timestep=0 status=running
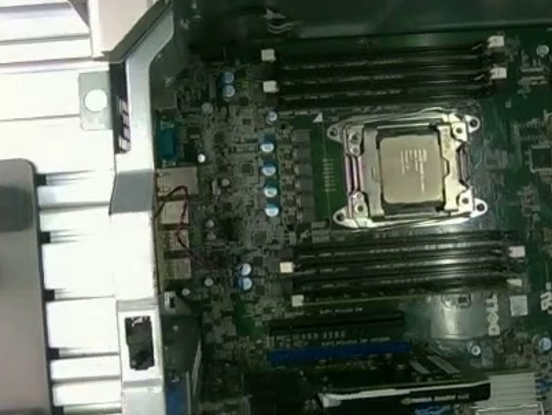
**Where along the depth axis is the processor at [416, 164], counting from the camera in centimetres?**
35.9 cm.

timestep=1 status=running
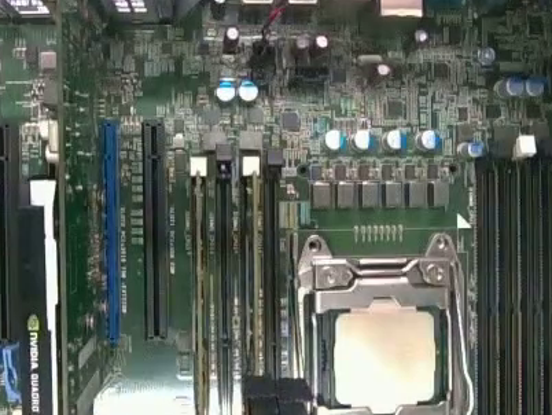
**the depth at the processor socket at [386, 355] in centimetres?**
23.5 cm.

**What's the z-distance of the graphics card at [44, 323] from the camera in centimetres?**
15.7 cm.

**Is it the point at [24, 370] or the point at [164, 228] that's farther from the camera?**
The point at [164, 228].

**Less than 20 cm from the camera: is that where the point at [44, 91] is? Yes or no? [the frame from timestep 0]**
No.

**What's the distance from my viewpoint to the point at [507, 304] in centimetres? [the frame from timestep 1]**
24.4 cm.

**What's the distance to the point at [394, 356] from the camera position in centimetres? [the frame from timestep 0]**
33.8 cm.

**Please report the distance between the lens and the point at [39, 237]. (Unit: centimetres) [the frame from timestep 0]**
36.2 cm.

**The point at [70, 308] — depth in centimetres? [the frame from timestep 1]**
16.0 cm.

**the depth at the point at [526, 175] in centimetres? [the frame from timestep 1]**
24.3 cm.

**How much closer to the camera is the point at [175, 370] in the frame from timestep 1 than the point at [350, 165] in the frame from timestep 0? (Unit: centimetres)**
12.8 cm.

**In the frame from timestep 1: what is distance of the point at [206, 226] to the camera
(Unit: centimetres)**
23.0 cm.

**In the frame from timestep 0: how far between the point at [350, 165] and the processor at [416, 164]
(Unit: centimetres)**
4.3 cm.

